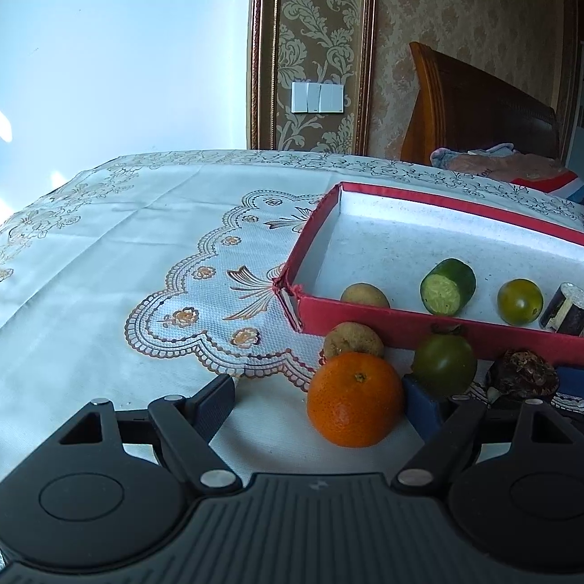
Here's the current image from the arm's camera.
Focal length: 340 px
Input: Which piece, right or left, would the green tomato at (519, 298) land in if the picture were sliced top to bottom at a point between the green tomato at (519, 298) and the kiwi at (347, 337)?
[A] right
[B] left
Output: A
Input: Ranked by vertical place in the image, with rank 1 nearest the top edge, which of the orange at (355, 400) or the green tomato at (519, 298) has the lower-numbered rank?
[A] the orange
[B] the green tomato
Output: B
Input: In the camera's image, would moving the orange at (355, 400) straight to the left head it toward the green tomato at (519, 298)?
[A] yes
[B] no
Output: B
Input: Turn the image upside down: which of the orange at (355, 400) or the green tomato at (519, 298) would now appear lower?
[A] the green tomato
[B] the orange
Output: A
